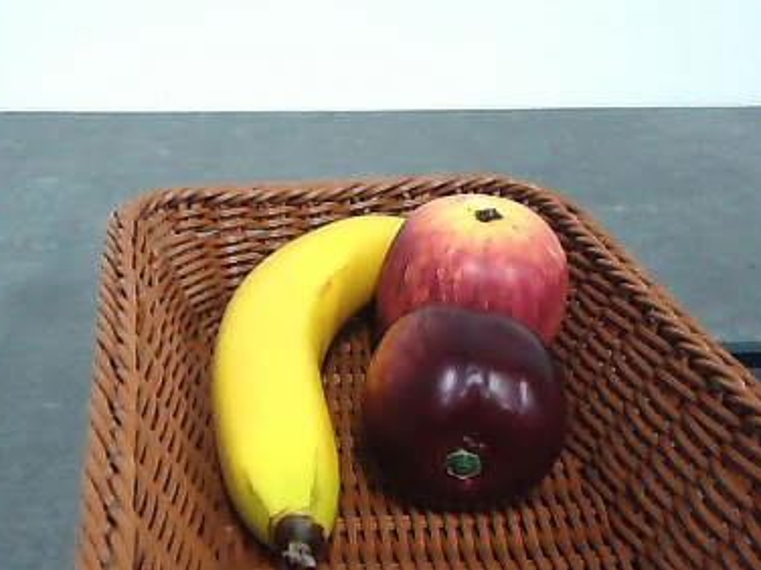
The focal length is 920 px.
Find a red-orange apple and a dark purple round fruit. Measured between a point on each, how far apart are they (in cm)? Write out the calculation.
Red-orange apple: at (474, 261), depth ~ 32.1 cm
Dark purple round fruit: at (464, 405), depth ~ 27.6 cm
Difference in the image plane ~ 5.1 cm
Depth difference = 32.1 - 27.6 = 4.5 cm
Straight-line distance = sqrt(difference in the image plane**2 + depth difference**2) = sqrt(5.1**2 + 4.5**2) = 6.8 cm
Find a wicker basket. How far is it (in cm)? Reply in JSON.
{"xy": [158, 506], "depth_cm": 24.9}
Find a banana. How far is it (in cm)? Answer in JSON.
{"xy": [278, 385], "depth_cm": 29.4}
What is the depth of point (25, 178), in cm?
59.0
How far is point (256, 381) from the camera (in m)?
0.295
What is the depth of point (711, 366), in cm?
28.1
